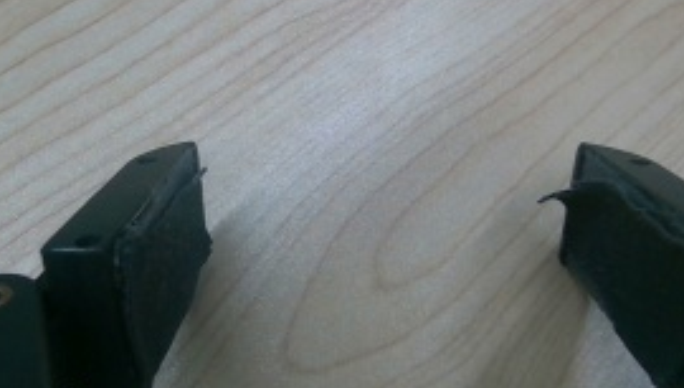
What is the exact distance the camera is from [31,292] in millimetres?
64

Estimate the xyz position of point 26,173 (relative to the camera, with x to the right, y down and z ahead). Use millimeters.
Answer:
(-64, -4, 111)

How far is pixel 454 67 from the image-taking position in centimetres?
12.3

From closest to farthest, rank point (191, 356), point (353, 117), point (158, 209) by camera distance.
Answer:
point (158, 209) → point (191, 356) → point (353, 117)

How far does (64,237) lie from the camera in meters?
0.065

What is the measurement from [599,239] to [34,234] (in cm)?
10.1

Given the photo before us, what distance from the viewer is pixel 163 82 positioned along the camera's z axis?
0.121 meters

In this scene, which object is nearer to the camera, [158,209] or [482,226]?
[158,209]

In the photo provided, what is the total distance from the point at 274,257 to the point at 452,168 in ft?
0.131

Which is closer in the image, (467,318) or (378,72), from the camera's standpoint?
(467,318)

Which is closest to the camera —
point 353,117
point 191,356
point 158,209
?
point 158,209

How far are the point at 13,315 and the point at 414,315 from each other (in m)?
0.063

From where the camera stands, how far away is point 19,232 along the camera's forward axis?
105 mm

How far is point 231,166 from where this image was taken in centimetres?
11.2

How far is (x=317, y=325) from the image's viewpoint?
0.098 m

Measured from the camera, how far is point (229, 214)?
10.7 cm

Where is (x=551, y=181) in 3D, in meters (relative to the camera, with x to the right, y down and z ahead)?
(0.042, -0.003, 0.111)

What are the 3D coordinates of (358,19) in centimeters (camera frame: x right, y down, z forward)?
(0.4, -4.1, 12.9)

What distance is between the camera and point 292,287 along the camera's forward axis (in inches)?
3.97

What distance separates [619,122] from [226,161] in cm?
8.4

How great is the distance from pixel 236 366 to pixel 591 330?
6.3cm

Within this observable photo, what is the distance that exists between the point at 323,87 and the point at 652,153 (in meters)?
0.071
